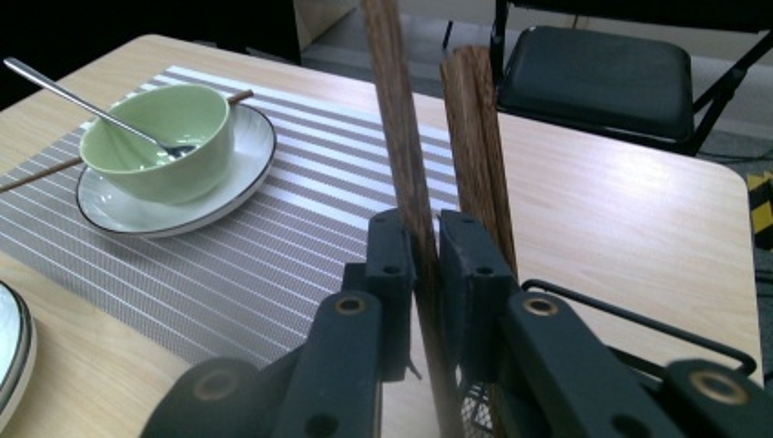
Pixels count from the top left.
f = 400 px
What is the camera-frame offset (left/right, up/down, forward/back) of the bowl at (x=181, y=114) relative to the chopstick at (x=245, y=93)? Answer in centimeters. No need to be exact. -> 5 centimeters to the left, 3 centimeters down, 4 centimeters back
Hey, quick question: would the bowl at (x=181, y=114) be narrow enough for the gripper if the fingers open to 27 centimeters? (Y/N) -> Y
